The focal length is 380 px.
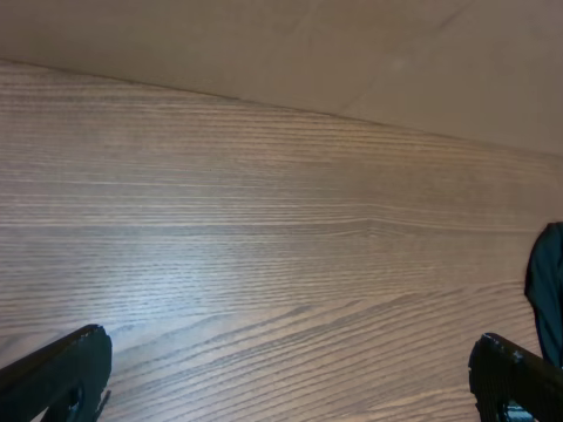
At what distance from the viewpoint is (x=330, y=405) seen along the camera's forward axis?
40.4cm

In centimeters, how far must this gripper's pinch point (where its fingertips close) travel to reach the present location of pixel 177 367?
29.5

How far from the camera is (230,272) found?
15.78 inches

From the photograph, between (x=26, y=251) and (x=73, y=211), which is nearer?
(x=26, y=251)

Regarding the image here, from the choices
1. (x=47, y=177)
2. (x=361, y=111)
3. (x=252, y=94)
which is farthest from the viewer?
(x=361, y=111)

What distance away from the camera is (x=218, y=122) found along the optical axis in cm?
45.1

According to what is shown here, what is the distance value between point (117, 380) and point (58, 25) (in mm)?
308

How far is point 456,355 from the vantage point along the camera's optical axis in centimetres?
50.4

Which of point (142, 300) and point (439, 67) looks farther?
point (439, 67)

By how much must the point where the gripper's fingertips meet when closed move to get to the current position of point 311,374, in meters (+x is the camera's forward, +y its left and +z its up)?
(0.310, -0.030, -0.141)

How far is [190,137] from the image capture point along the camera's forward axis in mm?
428

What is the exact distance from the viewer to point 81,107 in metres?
0.385

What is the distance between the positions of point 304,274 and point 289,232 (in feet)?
0.171

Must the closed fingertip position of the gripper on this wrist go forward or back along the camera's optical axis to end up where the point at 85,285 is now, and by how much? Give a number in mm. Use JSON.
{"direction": "forward", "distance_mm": 243}

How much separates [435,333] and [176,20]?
0.474 m

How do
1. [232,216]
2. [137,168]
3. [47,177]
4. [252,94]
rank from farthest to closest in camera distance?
[252,94], [232,216], [137,168], [47,177]

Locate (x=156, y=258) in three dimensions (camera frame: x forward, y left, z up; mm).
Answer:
(372, 121, -46)

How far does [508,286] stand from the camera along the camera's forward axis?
0.596 metres

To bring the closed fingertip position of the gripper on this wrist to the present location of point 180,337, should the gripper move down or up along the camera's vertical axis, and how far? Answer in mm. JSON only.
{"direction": "down", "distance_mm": 84}

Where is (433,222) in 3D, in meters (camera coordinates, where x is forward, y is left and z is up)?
(0.564, -0.228, -0.017)

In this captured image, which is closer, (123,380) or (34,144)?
(123,380)

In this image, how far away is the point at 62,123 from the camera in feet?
1.223

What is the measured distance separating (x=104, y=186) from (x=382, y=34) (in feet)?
1.029

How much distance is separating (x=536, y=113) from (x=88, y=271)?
0.668m

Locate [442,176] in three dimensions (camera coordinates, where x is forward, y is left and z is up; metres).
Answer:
(0.608, -0.261, 0.056)

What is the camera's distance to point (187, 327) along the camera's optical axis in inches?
14.37

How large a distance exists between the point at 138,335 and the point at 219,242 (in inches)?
4.66
